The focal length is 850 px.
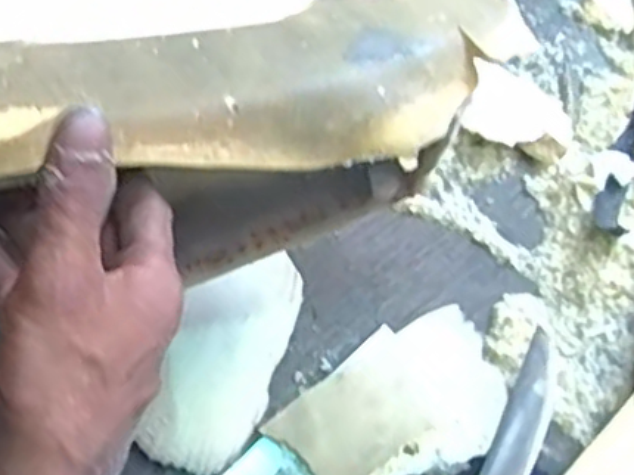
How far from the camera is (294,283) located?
0.589m

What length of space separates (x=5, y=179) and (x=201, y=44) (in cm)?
10.2

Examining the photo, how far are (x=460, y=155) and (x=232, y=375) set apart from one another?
238 mm

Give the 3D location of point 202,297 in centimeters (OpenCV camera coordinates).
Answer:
(-7.6, 3.9, 56.2)

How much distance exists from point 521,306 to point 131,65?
357 mm

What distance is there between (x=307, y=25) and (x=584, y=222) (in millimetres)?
321

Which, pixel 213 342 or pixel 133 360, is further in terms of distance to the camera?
pixel 213 342

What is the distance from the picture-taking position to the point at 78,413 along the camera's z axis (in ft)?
0.876

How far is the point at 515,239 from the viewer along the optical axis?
2.040ft

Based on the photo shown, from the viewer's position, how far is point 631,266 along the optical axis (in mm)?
611

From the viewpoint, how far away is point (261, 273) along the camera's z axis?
58.1 cm

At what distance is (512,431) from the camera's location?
0.544m

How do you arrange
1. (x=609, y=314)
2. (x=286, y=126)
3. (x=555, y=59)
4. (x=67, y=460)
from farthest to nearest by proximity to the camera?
(x=555, y=59), (x=609, y=314), (x=286, y=126), (x=67, y=460)

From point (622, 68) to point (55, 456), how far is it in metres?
0.566

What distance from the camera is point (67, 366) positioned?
0.872 ft

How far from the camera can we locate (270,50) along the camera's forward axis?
1.205 ft

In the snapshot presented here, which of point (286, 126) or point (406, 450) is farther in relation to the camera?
point (406, 450)

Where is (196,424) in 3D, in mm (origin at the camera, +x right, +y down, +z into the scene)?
(-76, 116, 539)

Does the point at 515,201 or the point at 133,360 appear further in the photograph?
the point at 515,201

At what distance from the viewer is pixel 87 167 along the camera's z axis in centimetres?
28.3

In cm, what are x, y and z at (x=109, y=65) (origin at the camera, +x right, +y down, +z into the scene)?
(-8.5, -7.1, 33.9)

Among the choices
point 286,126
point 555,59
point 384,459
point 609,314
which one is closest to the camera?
point 286,126
